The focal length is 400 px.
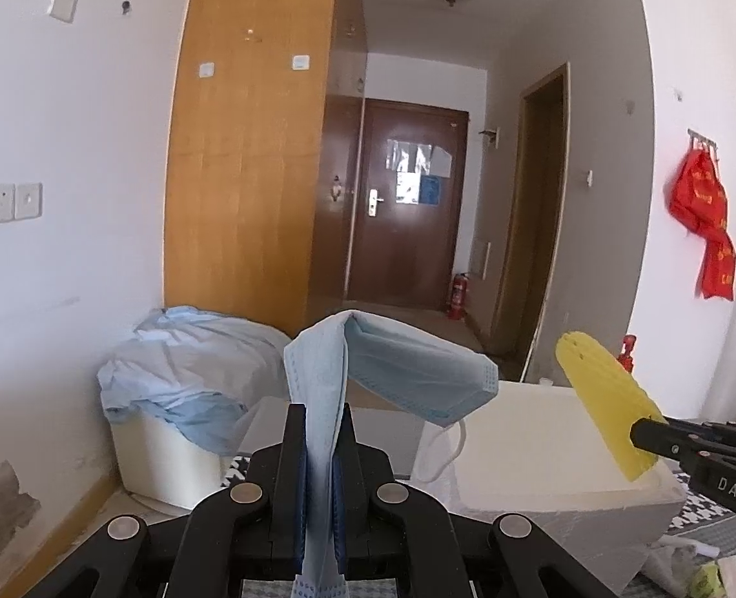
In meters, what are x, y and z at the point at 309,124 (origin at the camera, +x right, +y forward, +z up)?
(-0.190, 1.286, 0.611)

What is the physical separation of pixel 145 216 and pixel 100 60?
0.594m

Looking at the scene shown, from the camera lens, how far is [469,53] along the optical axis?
3112 mm

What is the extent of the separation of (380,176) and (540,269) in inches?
75.80

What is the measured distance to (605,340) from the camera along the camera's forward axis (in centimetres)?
148.3

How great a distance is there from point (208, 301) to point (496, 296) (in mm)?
2229

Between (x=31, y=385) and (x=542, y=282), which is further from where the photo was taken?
(x=542, y=282)

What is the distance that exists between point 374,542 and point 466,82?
13.798 ft

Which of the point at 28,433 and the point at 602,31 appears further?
the point at 602,31

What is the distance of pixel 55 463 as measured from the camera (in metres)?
0.792

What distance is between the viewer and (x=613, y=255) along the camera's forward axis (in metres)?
1.485

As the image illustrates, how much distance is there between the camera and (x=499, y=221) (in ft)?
10.108

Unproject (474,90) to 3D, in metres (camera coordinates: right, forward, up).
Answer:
(1.125, 3.508, 2.078)

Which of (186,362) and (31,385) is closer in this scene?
(31,385)

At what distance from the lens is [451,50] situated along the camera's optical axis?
10.304 ft

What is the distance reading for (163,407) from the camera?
98.1cm

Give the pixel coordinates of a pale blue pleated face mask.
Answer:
[378,373]

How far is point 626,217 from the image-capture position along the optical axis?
4.559 feet
